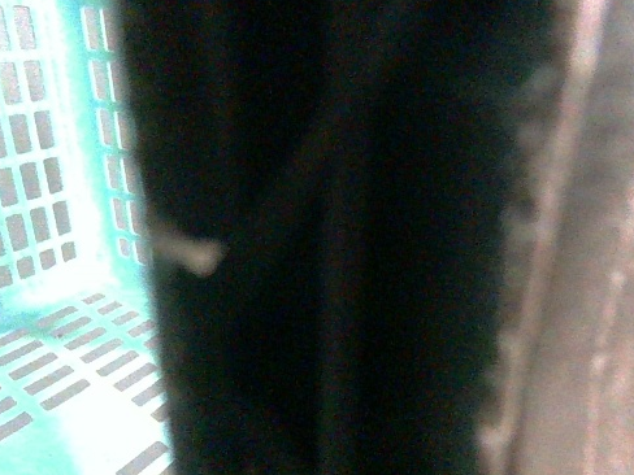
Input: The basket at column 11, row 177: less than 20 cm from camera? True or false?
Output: False
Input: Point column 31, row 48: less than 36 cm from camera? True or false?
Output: True
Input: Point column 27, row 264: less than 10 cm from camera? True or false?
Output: False
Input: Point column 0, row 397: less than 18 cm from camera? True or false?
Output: False
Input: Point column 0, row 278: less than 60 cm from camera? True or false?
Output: True
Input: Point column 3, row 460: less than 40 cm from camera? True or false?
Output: True
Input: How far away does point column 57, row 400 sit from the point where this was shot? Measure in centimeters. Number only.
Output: 24.2
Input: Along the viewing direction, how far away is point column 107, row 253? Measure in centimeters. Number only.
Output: 32.1
